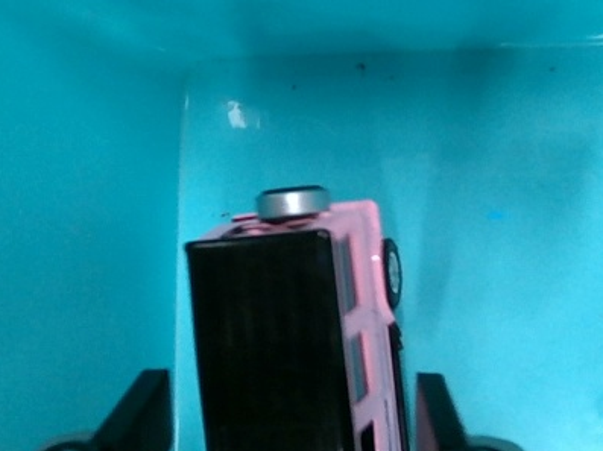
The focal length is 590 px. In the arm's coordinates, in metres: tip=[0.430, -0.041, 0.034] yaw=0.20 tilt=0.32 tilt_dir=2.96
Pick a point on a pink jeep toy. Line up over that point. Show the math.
Pink jeep toy: at (301, 365)
Going straight down, the gripper lands at: (296, 398)
Offset right in the image ≈ 0.009 m
Offset up in the image ≈ 0.016 m
Image right, in the arm's axes = (cos(yaw), sin(yaw)) = (cos(0.20), sin(0.20)) = (0.980, 0.199)
Image up, in the arm's axes = (-sin(yaw), cos(yaw)) = (-0.199, 0.980)
Move = offset right × image right + offset up × image up = 0.009 × (0.980, 0.199) + 0.016 × (-0.199, 0.980) = (0.006, 0.017) m
Goal = tip + move = (0.430, -0.041) + (0.006, 0.017) = (0.436, -0.024) m
Distance to move = √(0.006² + 0.017²) = 0.018 m
Lined up to begin with (within 0.02 m)? 0.018 < 0.02, so yes
